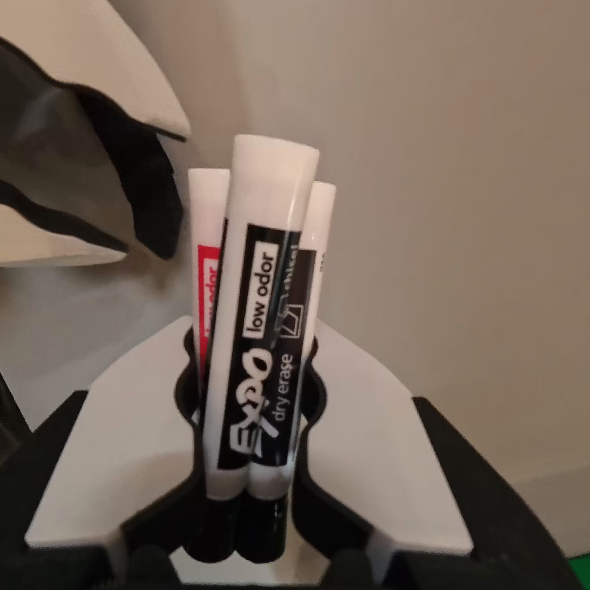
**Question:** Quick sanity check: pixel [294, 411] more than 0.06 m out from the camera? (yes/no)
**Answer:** yes

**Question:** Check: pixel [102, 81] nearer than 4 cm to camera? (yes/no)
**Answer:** no

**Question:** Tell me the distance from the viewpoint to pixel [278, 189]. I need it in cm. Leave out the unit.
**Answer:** 8.3

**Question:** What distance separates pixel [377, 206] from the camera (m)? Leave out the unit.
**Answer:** 0.187

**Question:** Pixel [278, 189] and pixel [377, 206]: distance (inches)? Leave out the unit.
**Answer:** 4.4

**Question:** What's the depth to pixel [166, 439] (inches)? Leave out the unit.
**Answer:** 3.0

